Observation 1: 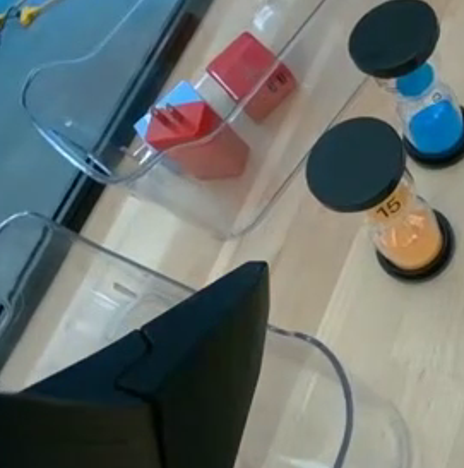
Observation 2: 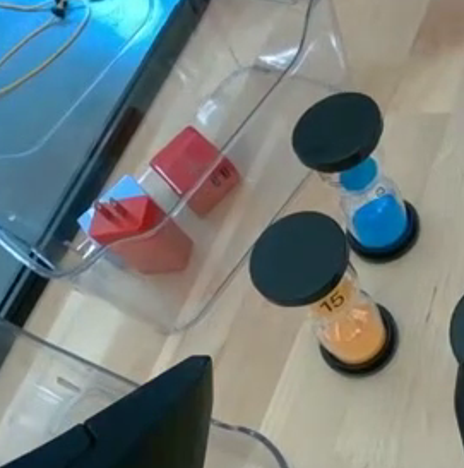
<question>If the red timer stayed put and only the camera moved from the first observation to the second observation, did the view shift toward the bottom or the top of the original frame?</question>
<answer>The top</answer>
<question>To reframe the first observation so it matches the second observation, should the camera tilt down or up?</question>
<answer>Up</answer>
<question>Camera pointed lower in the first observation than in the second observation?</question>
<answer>Yes</answer>
